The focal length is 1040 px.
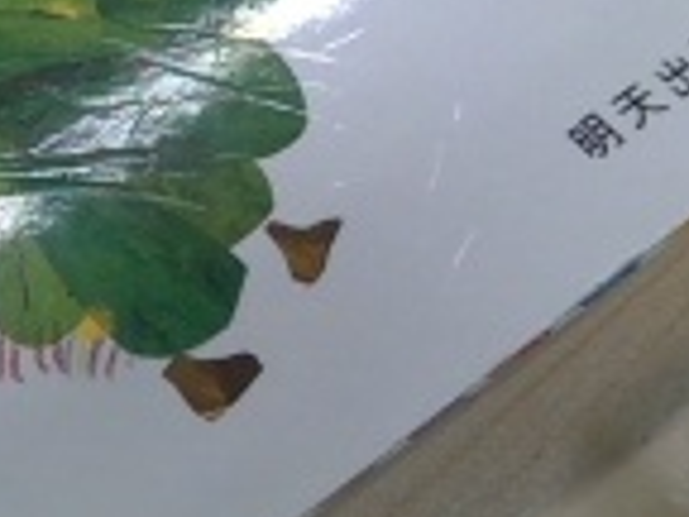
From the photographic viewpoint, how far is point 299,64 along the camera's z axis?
0.092 meters

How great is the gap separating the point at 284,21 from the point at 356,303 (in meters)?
0.026

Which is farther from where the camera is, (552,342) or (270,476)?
(552,342)

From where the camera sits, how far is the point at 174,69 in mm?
89

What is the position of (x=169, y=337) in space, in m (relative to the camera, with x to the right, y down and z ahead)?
(-0.014, 0.006, 0.080)

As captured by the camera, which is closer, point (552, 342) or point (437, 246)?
point (437, 246)

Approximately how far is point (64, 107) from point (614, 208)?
0.047 metres

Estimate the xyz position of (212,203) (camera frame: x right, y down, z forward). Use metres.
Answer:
(-0.011, -0.004, 0.085)

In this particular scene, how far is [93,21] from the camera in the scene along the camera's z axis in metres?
0.090

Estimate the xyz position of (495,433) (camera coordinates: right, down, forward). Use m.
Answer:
(0.014, 0.017, 0.106)

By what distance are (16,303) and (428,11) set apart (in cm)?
4.5

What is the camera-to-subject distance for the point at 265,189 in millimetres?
87

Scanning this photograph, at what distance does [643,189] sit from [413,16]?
0.080ft

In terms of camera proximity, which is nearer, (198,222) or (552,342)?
(198,222)

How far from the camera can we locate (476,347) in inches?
3.39

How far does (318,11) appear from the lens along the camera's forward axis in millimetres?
94

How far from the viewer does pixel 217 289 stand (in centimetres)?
8.2

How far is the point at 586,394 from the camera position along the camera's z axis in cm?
11.0

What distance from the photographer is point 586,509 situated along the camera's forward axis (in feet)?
0.344
